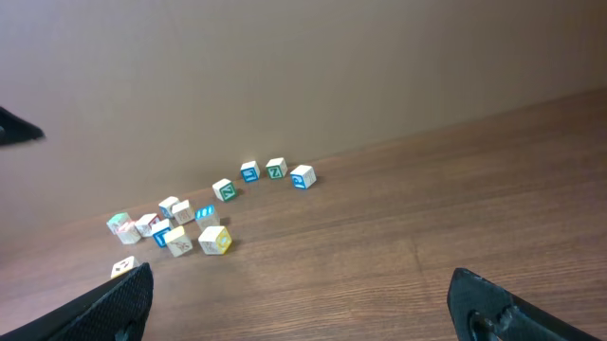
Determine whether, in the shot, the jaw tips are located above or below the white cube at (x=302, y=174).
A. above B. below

B

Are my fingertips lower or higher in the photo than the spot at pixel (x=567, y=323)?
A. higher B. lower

A

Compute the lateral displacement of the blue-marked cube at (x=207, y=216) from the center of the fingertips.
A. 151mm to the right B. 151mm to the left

B

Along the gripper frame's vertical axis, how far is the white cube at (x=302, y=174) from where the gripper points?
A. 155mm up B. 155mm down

B

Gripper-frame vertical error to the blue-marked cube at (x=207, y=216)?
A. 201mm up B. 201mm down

B

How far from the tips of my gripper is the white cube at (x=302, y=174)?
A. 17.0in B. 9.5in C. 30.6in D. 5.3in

A

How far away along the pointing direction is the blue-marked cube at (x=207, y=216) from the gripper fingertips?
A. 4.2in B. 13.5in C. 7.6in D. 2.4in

B

